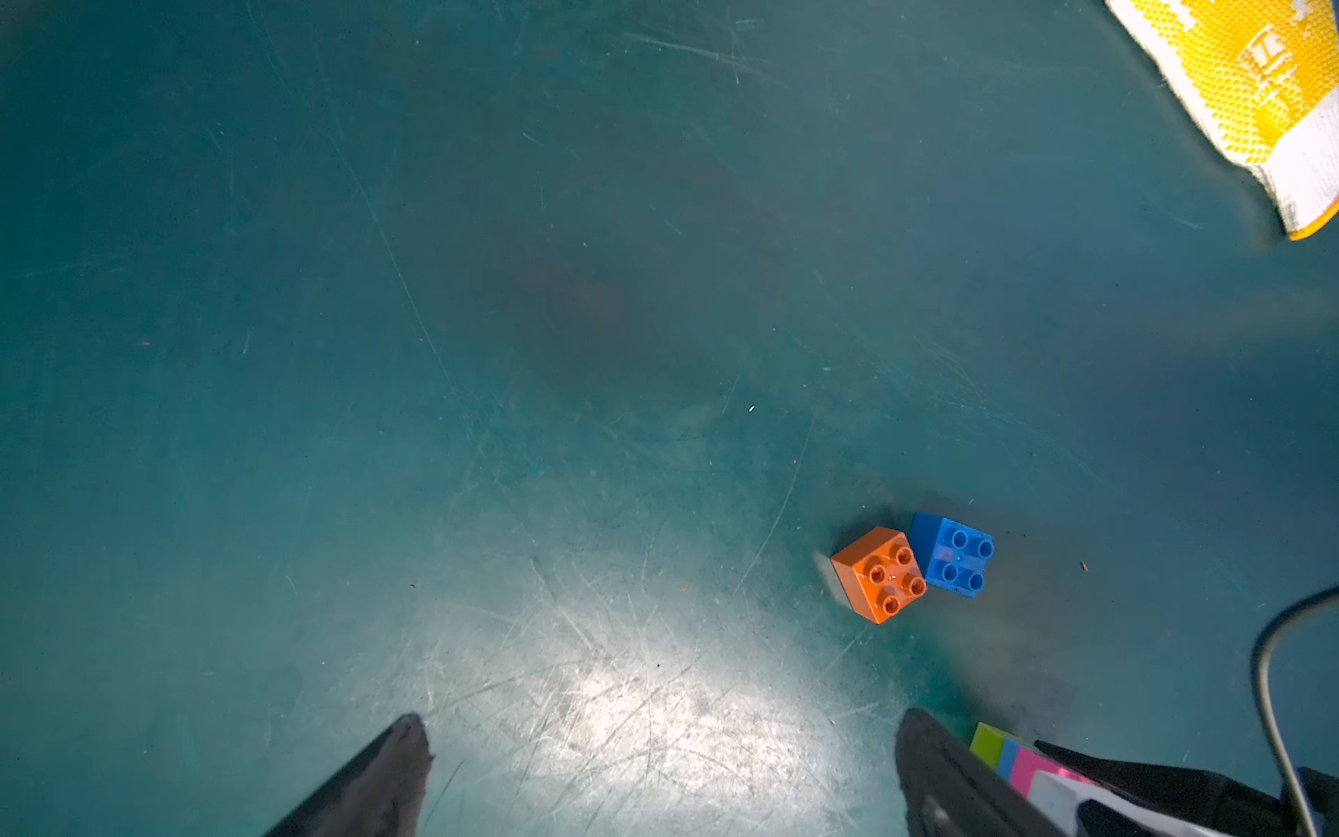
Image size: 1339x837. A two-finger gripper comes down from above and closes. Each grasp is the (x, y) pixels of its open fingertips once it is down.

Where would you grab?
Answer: [[878, 641], [923, 486]]

